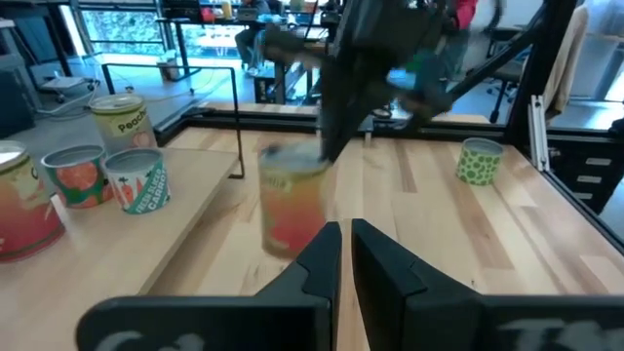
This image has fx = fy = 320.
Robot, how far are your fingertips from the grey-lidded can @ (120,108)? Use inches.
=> 16.5 in
